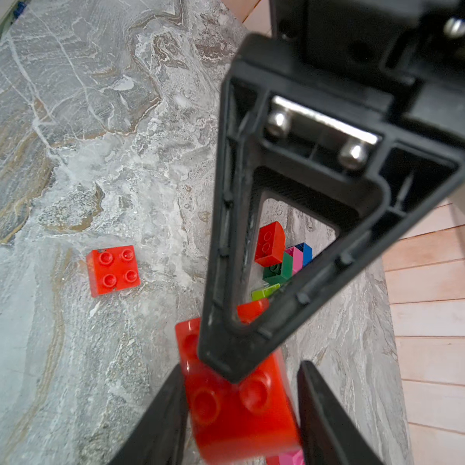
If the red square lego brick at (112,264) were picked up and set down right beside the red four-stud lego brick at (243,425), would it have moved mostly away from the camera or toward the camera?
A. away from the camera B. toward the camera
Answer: B
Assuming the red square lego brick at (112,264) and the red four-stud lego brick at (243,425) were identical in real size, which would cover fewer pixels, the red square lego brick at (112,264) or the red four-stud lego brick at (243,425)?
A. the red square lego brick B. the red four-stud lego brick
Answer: A
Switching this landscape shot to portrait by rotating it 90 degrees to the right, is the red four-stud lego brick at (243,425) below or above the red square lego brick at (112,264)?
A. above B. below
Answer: B
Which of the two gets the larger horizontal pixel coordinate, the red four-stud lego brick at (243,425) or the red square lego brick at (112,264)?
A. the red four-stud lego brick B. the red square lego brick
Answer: A
